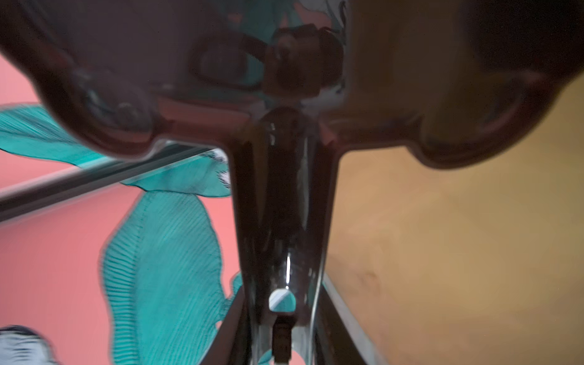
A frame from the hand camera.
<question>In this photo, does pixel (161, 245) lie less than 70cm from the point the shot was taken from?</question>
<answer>yes</answer>
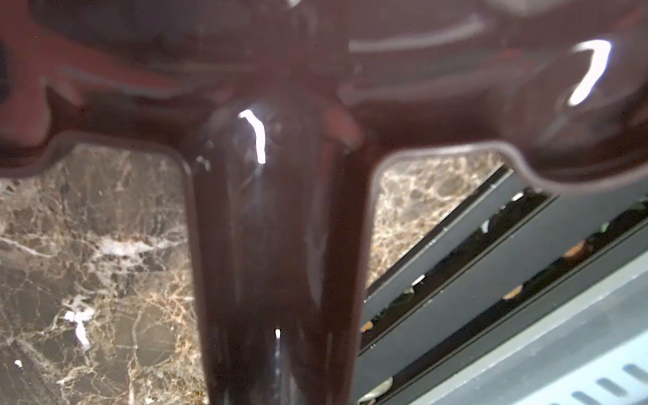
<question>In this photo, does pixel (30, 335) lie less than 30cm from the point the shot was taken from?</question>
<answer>yes</answer>
